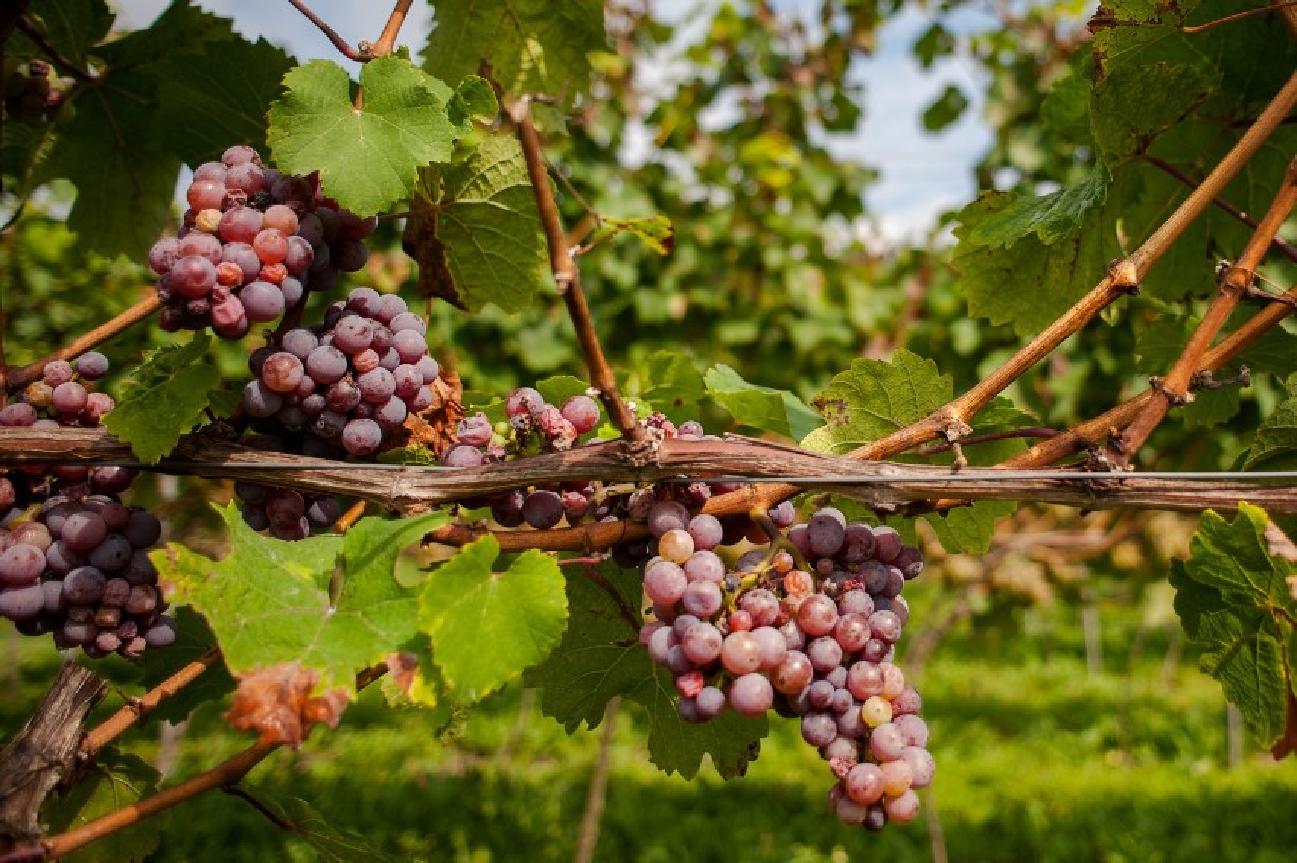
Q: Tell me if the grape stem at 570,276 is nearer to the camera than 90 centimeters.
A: Yes.
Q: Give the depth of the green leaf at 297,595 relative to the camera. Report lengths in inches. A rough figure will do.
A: 19 inches.
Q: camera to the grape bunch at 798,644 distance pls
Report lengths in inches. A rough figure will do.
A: 19 inches.
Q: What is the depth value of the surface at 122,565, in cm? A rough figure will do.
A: 53 centimeters.
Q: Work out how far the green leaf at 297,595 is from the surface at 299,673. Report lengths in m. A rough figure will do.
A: 0.04 meters.
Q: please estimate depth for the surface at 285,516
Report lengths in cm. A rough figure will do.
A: 55 centimeters.
